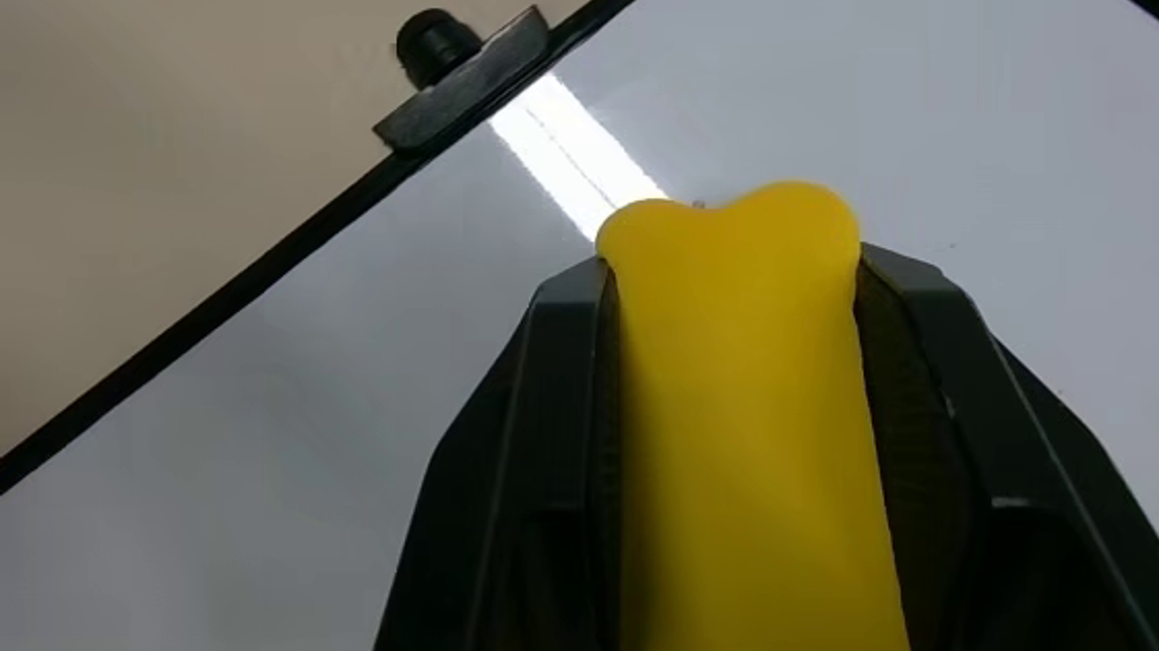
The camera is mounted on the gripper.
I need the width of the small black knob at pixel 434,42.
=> 1.2 centimeters
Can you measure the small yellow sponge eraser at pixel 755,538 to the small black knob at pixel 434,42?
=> 9.1 centimeters
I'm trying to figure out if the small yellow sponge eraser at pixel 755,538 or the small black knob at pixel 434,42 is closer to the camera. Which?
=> The small yellow sponge eraser
